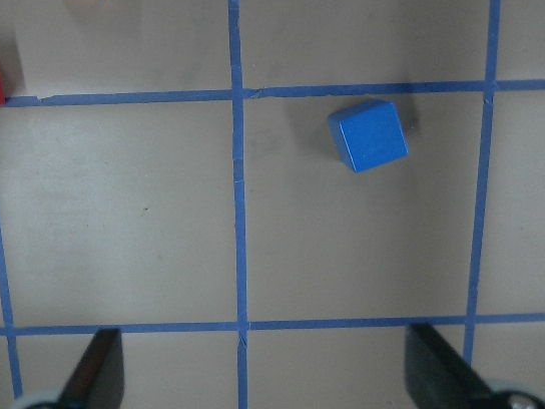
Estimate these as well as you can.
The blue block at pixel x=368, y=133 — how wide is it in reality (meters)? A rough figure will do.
approximately 0.05m
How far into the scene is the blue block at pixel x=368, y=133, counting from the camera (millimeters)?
approximately 397mm
